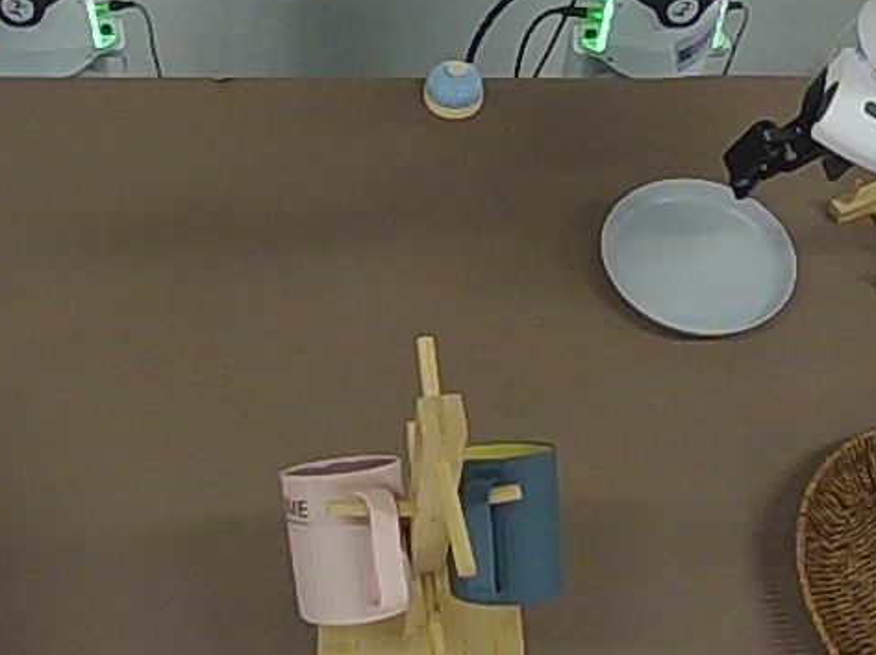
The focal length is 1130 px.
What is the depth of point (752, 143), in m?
0.92
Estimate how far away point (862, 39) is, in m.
0.80
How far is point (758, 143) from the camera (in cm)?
91.2
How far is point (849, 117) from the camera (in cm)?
80.5
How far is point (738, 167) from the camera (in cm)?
94.6
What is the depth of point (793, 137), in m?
0.91
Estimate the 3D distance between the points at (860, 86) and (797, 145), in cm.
10.7
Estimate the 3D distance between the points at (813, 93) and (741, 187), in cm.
12.0
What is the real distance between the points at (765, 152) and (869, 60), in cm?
12.2
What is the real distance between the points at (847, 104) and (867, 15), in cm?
6.3
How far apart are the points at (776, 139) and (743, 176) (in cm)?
4.6
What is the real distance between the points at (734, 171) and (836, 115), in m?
0.14
